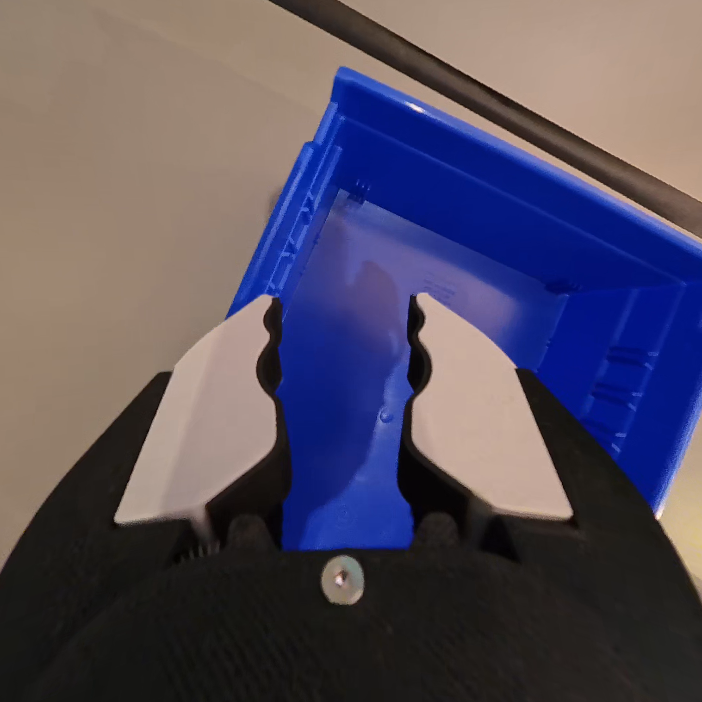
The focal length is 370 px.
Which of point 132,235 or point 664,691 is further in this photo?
point 132,235

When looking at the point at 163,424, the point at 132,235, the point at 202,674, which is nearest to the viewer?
the point at 202,674

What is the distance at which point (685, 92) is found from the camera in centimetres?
26.7

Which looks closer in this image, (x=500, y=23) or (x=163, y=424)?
(x=163, y=424)

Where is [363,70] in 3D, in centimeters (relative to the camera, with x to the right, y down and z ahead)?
(0.9, -19.4, 24.0)

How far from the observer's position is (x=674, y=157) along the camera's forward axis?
272 mm

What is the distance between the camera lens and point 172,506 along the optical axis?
66 mm

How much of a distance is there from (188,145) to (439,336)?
0.739 feet

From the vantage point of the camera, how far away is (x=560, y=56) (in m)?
0.254

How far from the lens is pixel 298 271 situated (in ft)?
0.750

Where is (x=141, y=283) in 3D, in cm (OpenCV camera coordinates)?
(-13.7, -4.5, 24.0)

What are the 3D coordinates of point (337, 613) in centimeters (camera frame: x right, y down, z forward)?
(-0.2, 3.3, 5.0)

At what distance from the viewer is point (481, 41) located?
24.7cm

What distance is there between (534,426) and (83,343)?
0.871 feet

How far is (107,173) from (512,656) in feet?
0.967

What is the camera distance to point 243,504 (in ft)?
0.233

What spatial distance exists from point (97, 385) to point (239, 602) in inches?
9.64

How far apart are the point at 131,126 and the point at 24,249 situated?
103 mm

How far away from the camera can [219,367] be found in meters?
0.095

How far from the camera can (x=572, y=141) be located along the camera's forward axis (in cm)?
26.2

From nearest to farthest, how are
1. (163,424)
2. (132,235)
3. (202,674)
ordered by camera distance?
1. (202,674)
2. (163,424)
3. (132,235)

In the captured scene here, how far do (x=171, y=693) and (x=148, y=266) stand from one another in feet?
0.801

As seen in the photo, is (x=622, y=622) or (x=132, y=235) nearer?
(x=622, y=622)
